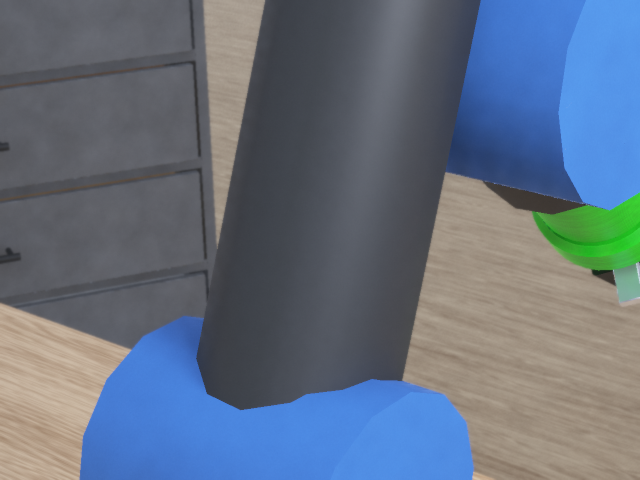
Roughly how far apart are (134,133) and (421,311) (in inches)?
35.36

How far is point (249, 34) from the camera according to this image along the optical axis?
15.892 feet

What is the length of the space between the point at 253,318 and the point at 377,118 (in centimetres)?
8.4

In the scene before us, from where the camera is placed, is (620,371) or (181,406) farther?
(620,371)

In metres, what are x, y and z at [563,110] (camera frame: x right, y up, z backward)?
(0.087, 0.046, -0.569)

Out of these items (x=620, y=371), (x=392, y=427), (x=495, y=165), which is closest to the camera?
(x=392, y=427)

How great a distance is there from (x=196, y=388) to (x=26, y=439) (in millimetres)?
435

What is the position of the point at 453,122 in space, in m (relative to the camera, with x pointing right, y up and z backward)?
(0.049, 0.043, -0.584)

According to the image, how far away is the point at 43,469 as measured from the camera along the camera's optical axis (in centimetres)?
95.8

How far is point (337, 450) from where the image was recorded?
1.785 ft

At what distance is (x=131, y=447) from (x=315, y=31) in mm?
167

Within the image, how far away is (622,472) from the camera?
2376mm

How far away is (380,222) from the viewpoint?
565 millimetres

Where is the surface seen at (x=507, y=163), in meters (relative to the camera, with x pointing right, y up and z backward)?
(0.071, 0.029, -0.600)

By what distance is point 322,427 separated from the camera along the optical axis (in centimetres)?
55.4

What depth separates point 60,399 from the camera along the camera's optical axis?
1.042 metres

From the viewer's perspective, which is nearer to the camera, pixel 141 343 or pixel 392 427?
pixel 392 427

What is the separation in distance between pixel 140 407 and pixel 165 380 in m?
0.014

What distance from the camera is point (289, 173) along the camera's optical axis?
0.563m

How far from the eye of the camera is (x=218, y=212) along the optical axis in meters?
3.435

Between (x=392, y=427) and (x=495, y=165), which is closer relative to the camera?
(x=392, y=427)

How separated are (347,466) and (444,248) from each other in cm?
267.8

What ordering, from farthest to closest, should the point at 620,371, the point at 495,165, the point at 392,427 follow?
the point at 620,371
the point at 495,165
the point at 392,427
